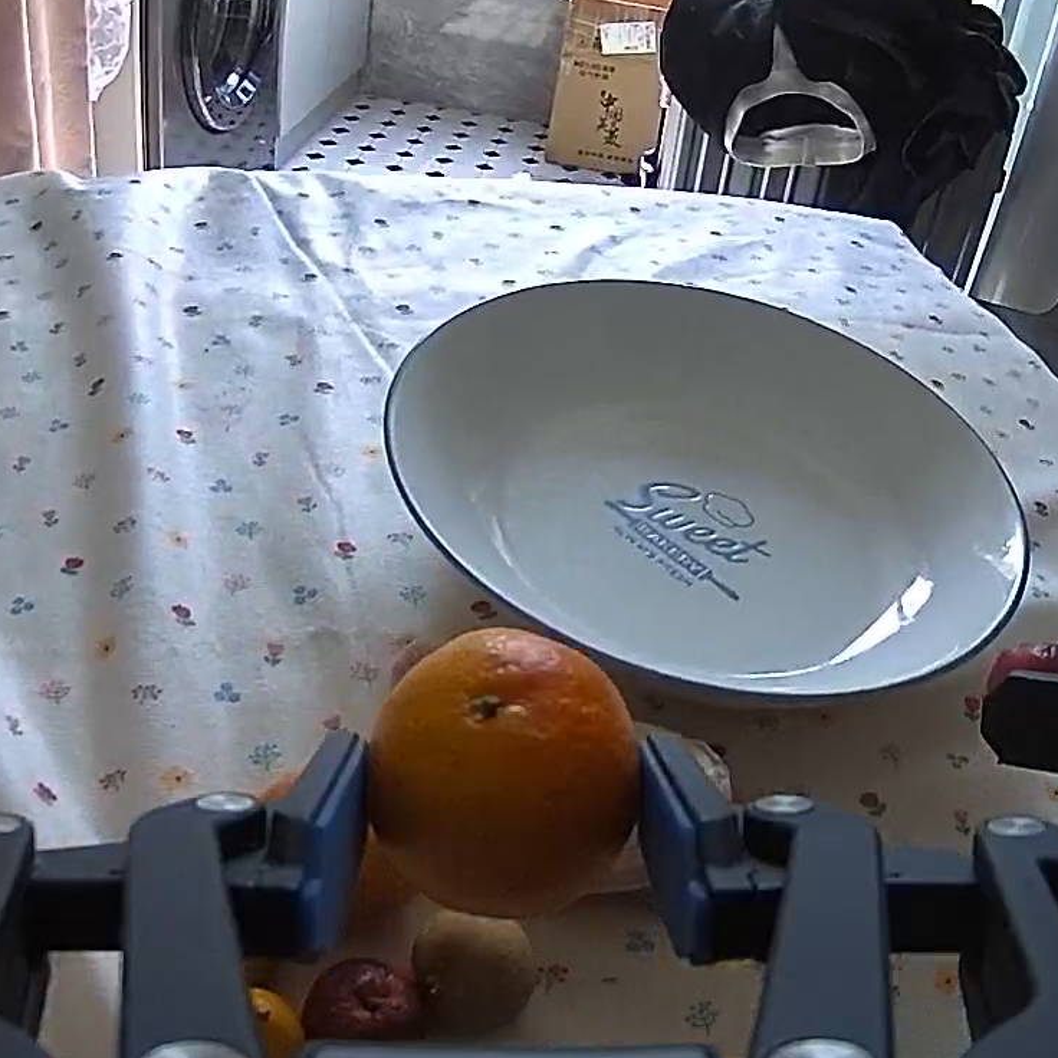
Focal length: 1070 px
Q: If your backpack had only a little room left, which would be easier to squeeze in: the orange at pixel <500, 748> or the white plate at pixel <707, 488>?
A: The orange
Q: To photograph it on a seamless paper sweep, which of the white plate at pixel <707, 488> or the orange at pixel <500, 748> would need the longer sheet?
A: The white plate
